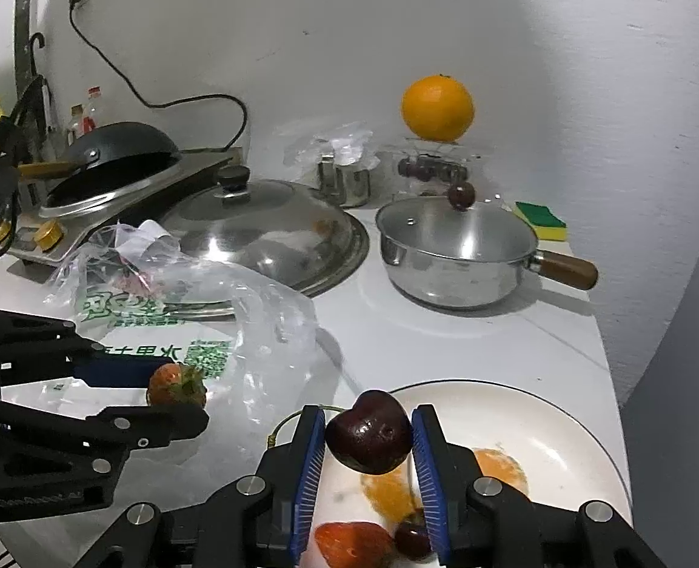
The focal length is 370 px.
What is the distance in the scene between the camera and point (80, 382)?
0.263 metres

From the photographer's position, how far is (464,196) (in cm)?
34.1

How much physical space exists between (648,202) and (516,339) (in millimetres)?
435

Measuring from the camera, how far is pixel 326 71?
0.581 m

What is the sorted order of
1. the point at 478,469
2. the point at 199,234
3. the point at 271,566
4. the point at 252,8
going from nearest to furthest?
the point at 271,566
the point at 478,469
the point at 199,234
the point at 252,8

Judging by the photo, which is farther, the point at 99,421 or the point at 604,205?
the point at 604,205

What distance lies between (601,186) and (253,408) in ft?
1.994

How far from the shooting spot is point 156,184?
19.15 inches

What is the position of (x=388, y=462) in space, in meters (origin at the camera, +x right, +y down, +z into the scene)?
(0.012, 0.056, 0.107)

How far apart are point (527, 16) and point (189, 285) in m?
0.594

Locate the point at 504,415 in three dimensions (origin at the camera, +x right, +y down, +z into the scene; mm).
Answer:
(99, 83, 214)

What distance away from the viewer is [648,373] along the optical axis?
396 mm

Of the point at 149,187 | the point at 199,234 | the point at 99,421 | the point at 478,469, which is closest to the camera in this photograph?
the point at 478,469

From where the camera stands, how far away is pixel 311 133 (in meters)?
0.651

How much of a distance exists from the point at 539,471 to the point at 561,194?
50.2 centimetres

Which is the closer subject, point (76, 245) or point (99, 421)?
point (99, 421)

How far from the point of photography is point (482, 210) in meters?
0.370

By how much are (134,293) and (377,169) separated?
0.403 meters

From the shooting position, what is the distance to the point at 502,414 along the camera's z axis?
214 mm

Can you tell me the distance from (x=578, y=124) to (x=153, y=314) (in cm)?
63.9

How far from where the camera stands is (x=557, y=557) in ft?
0.175

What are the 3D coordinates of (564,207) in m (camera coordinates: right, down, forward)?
(0.359, -0.137, 0.547)

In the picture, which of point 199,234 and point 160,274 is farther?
point 199,234
